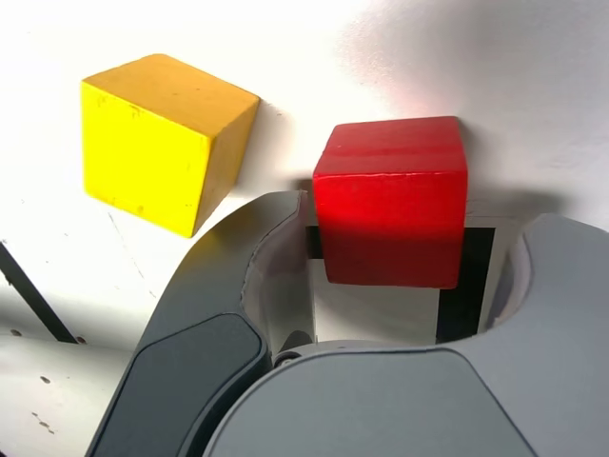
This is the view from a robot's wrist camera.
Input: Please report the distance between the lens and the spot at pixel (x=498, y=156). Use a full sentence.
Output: From the look of it, the spot at pixel (x=498, y=156) is 12.6cm from the camera.
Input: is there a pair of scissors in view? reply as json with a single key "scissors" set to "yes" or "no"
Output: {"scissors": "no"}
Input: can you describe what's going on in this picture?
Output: a grey gripper is reaching over a whitish surface, with a red cube between its two fingers. a yellow cube sits off to the upper left, and there are some black stripes and small dark marks on the surface.
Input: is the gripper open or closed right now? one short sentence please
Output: the gripper is open, with its fingers spread apart.
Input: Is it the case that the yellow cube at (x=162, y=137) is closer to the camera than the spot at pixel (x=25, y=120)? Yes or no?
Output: yes
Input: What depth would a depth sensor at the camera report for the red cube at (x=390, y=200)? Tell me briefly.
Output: The red cube at (x=390, y=200) sits 9.9cm from the camera.
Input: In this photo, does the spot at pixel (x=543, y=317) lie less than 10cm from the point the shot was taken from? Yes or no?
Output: yes
